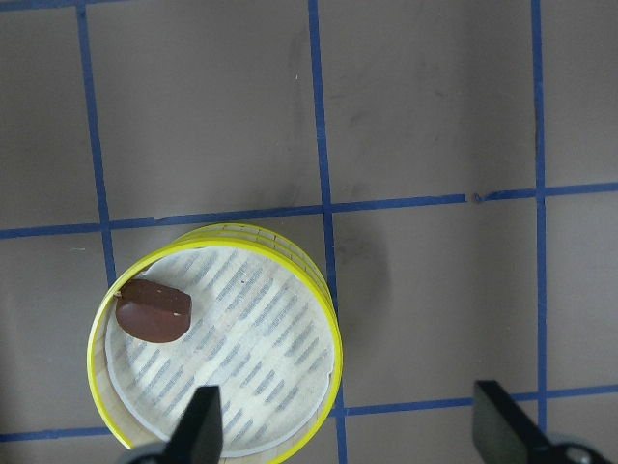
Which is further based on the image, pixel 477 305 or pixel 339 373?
pixel 477 305

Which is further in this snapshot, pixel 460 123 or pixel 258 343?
pixel 460 123

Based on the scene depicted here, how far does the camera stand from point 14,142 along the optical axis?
0.48 m

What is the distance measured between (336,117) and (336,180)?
0.07 meters

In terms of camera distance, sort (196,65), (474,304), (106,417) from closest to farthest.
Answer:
(106,417), (196,65), (474,304)

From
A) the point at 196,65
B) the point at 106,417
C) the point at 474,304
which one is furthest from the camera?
the point at 474,304

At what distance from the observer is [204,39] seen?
47.1 cm

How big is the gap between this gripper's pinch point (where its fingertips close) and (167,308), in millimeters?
253

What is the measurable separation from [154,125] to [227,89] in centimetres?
8.7

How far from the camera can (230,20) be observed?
18.50 inches

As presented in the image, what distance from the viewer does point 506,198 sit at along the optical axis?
496 millimetres

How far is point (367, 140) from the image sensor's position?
1.595 feet

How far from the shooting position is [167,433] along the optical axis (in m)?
0.42

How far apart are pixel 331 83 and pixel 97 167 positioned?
270 millimetres

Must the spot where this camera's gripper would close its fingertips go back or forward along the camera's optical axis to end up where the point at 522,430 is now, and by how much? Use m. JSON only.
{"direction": "back", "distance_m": 0.042}

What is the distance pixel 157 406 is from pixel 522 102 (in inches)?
19.15

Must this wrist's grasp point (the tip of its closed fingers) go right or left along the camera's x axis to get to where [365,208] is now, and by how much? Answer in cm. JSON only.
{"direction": "right", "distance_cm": 4.5}

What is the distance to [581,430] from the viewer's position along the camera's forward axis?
52.9 cm

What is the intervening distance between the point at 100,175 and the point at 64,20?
0.541 ft

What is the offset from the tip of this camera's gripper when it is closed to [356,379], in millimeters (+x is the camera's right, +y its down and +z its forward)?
(38, 114, 358)

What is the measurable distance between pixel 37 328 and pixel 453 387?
482mm

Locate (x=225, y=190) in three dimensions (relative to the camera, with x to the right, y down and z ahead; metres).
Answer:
(-0.098, -0.042, 0.490)

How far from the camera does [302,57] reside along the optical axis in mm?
475

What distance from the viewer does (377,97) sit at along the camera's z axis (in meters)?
0.48

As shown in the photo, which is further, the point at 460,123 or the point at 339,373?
the point at 460,123

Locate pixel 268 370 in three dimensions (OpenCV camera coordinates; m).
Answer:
(-0.043, 0.133, 0.421)

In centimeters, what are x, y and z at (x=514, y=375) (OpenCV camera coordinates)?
(23.3, 17.1, 52.0)
